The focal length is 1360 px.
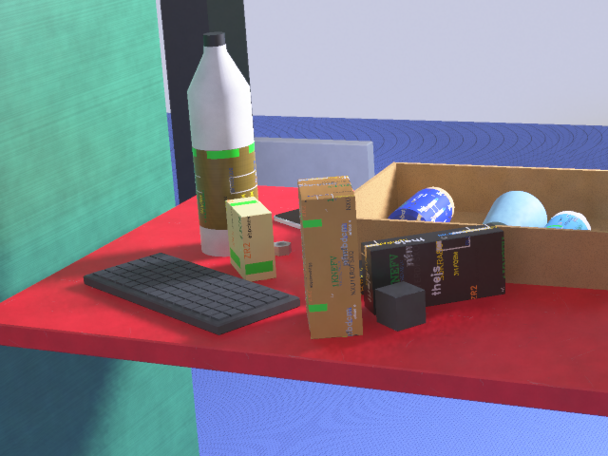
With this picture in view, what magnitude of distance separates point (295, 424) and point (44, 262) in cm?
143.9

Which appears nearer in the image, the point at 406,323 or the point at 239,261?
the point at 406,323

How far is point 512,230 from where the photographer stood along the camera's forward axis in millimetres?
1725

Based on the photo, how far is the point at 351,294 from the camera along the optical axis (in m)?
1.588

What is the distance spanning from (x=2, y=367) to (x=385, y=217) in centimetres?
60.6

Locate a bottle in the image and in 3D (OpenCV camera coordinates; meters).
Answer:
(220,142), at (-0.115, -0.119, 1.886)

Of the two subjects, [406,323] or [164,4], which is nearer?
[406,323]

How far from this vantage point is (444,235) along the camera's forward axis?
66.27 inches

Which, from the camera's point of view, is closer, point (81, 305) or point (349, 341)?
point (349, 341)

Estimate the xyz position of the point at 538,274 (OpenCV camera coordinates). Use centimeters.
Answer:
(29.7, 5.8, 172.8)

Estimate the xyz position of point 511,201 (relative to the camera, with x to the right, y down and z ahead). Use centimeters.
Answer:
(27.8, -3.5, 182.2)

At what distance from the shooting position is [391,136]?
635.0 cm

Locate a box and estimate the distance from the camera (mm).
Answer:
[251, 238], 1803 mm

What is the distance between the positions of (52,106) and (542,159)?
12.977 feet

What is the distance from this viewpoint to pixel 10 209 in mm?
1971

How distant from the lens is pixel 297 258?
6.244 ft

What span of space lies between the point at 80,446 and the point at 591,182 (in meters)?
0.900

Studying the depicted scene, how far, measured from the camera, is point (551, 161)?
224.26 inches

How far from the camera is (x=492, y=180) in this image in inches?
79.88
